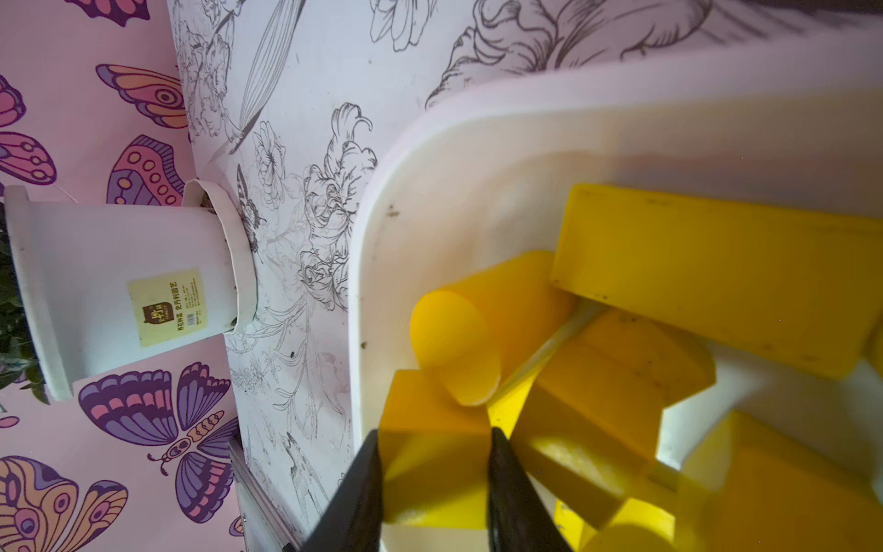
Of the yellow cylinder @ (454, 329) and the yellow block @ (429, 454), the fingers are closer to the yellow block.
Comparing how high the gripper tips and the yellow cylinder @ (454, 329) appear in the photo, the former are lower.
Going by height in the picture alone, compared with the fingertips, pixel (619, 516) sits lower.
